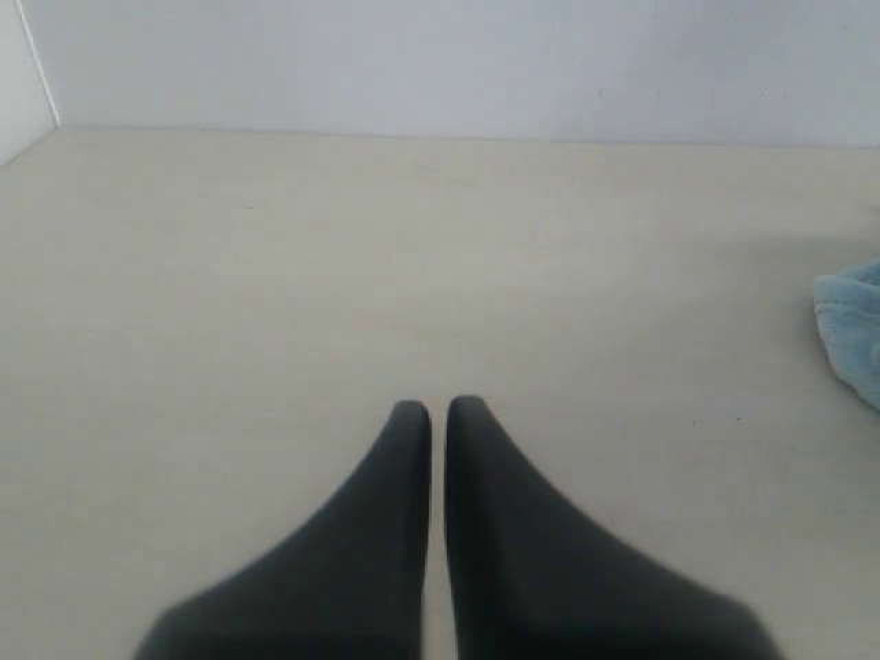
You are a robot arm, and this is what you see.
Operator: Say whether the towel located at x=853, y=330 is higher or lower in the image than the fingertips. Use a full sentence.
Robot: The towel located at x=853, y=330 is higher in the image.
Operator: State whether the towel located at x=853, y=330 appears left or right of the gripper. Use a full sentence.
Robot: Compared with the jaws, the towel located at x=853, y=330 is off to the right.
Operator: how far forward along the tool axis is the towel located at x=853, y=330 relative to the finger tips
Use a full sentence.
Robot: The approach-axis offset between the TCP and the towel located at x=853, y=330 is 260mm.
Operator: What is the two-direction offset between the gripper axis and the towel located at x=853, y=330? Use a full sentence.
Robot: In the gripper frame, pointing the fingers straight at the towel located at x=853, y=330 calls for a shift of 237mm right and 83mm down.
